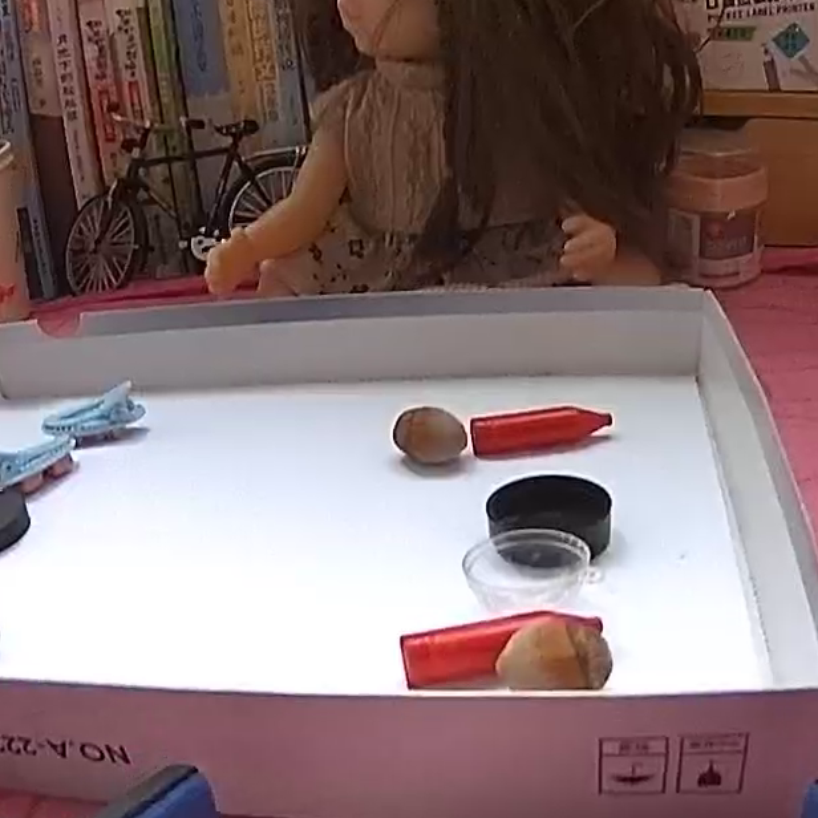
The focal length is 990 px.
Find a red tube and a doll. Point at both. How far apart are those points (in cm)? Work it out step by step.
Red tube: at (531, 429), depth ≈ 31.3 cm
Doll: at (502, 59), depth ≈ 35.7 cm
Gap across the image ≈ 15.4 cm
Depth gap = 35.7 - 31.3 = 4.4 cm
Straight-line distance = sqrt(gap across the image^2 + depth gap^2) = sqrt(15.4^2 + 4.4^2) = 16.0 cm
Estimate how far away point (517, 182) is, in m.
0.392
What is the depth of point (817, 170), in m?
0.473
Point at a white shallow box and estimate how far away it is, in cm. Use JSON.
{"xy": [207, 598], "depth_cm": 25.4}
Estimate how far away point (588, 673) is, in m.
0.203
